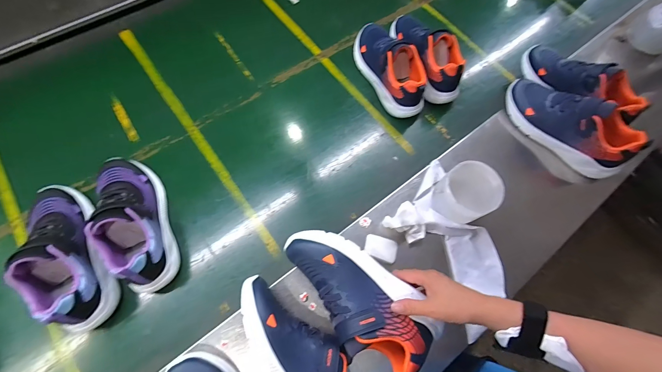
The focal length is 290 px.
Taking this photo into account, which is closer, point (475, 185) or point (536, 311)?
point (536, 311)

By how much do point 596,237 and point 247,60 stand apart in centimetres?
154.5

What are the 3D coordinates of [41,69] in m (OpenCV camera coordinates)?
(-0.648, -0.262, 0.645)

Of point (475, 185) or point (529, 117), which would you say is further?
point (529, 117)

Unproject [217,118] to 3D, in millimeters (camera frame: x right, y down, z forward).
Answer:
(-246, -147, 623)

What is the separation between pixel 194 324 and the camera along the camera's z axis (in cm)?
48.1

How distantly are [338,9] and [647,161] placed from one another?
1.43 m

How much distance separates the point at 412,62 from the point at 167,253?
0.60 meters

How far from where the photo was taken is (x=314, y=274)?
42.8cm

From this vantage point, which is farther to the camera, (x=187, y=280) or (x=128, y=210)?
(x=187, y=280)

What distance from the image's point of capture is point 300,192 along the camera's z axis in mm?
577

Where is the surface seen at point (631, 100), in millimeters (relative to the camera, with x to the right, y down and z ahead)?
(565, -161, 541)

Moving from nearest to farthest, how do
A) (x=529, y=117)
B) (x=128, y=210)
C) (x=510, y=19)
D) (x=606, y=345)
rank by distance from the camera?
(x=606, y=345) < (x=128, y=210) < (x=529, y=117) < (x=510, y=19)

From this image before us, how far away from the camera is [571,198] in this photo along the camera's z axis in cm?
62.2

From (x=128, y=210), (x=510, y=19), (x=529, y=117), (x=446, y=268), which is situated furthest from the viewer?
(x=510, y=19)

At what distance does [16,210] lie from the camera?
533 millimetres

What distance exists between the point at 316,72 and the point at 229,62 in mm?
207

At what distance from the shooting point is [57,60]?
652 millimetres

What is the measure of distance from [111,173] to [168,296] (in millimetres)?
242

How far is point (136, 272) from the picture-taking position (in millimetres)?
424

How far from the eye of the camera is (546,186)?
647 mm

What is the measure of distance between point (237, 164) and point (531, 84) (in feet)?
2.06

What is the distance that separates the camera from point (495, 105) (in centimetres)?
64.1
